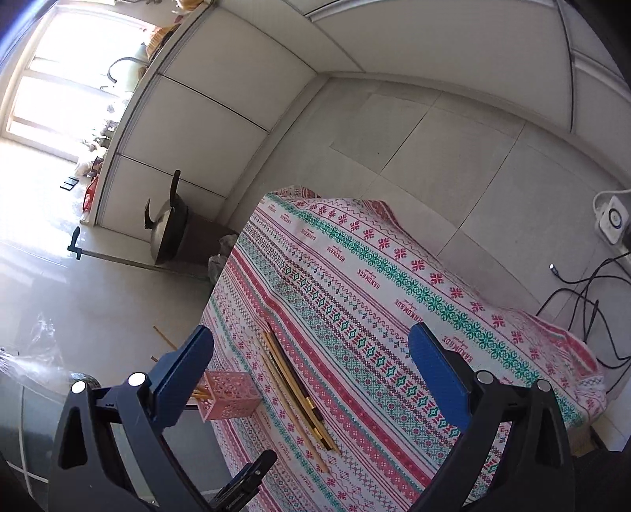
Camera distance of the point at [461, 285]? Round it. About 0.24 m
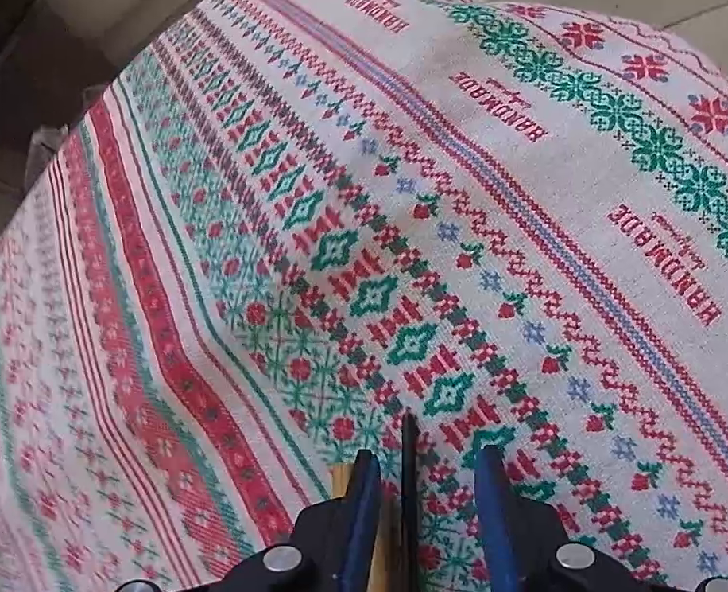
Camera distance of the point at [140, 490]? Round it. About 0.17 m
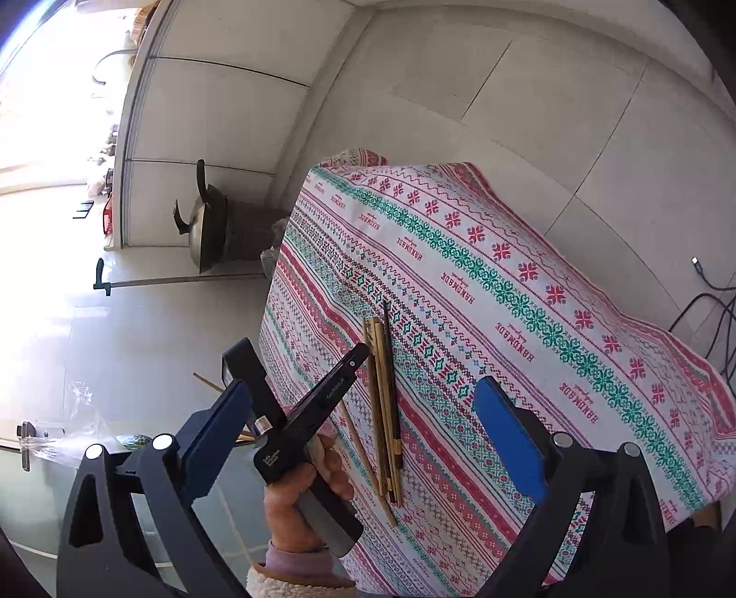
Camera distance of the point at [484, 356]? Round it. About 0.22 m
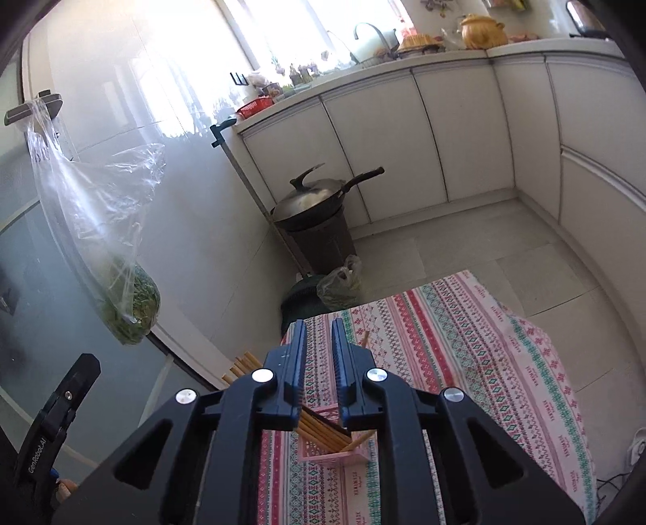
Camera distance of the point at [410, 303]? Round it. About 0.50 m
